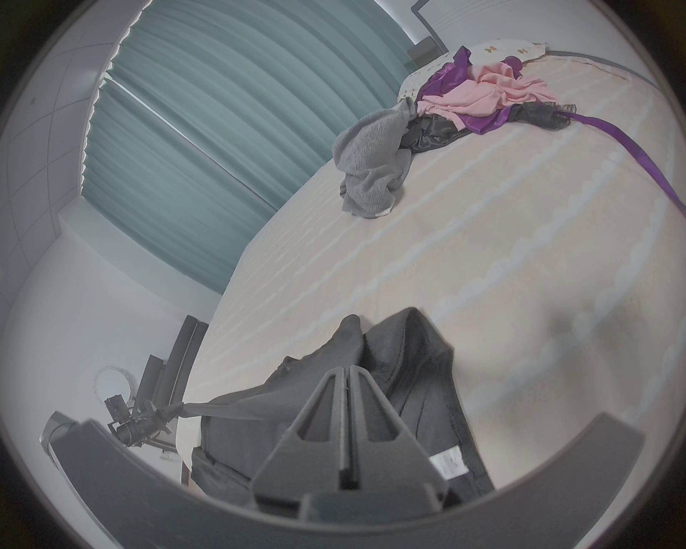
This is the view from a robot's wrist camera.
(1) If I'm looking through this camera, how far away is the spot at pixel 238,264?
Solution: About 1.243 meters.
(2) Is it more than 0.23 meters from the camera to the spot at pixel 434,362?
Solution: No.
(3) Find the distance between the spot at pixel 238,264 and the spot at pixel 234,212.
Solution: About 0.656 meters.
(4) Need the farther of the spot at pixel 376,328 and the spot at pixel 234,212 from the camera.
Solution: The spot at pixel 234,212.
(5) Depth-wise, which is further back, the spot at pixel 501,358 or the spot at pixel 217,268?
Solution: The spot at pixel 217,268.
